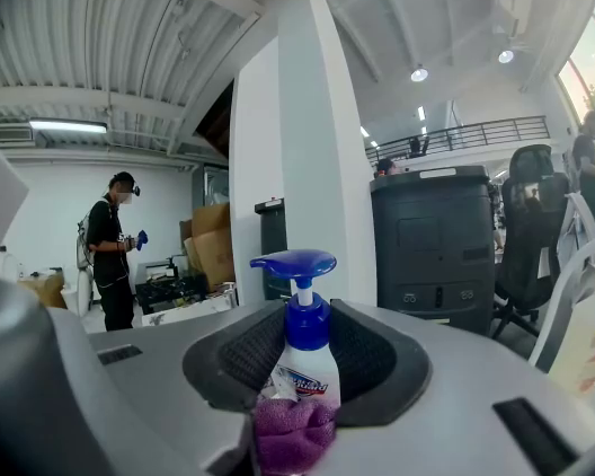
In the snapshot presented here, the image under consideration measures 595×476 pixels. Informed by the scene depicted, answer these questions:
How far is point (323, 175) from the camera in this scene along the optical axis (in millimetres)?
428

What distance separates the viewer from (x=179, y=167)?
3.057m

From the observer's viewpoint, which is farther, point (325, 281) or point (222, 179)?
point (222, 179)

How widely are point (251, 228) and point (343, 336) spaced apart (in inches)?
49.19

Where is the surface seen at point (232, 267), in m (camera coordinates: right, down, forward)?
(-0.549, 0.260, 1.413)

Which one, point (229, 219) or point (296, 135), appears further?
point (229, 219)

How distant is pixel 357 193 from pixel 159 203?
381.2cm

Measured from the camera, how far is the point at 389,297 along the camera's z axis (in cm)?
62.3

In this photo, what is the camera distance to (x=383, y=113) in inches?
165.16

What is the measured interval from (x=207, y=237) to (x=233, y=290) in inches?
28.98

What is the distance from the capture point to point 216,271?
132.7 cm

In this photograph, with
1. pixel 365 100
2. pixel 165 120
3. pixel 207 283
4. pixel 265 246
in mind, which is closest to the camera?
pixel 265 246

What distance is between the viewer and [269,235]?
1091mm

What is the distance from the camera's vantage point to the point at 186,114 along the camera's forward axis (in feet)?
5.431

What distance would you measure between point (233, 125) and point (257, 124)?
0.672ft

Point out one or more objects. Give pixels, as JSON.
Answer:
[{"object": "soap dispenser", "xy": [304, 357]}]

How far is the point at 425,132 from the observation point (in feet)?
13.701

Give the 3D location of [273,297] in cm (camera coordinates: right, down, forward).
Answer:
(-16.1, 39.4, 111.7)
